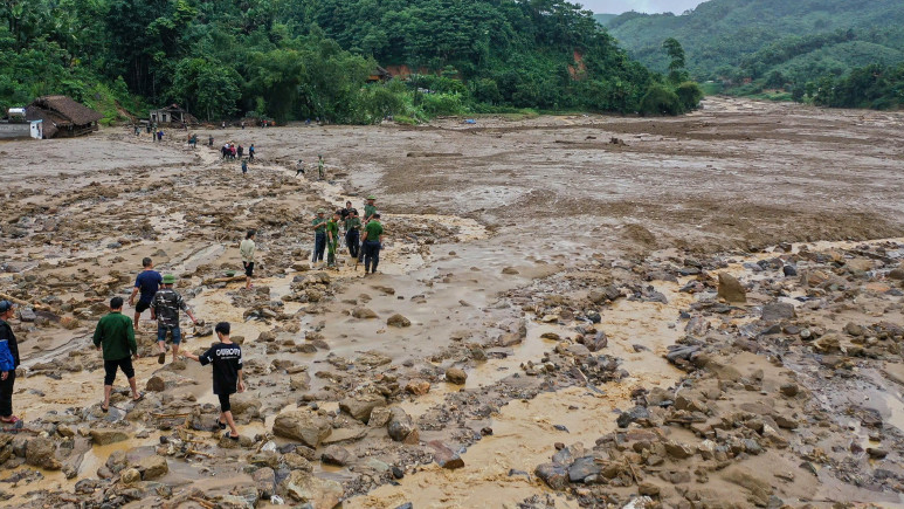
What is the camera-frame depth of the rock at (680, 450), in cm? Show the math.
Opposite edges: (663, 445), (695, 453)
Physical span across the view: about 35.9 cm
Span in the image = sqrt((695 - 663)^2 + (453 - 445)^2) = 33 px
Focal length: about 610 px
Distance = focal length * physical span / span in the image = 610 * 35.9 / 33 = 663.6 cm
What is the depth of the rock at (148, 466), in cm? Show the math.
Opposite edges: (135, 468), (166, 458)
Physical span across the view: about 32.4 cm
Span in the image = sqrt((166 - 135)^2 + (468 - 458)^2) = 33 px
Distance = focal length * physical span / span in the image = 610 * 32.4 / 33 = 598.9 cm
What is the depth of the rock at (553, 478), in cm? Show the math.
Opposite edges: (534, 473), (567, 473)
Physical span across the view: about 35.3 cm
Span in the image = 567 - 534 = 33 px
Distance = focal length * physical span / span in the image = 610 * 35.3 / 33 = 652.5 cm
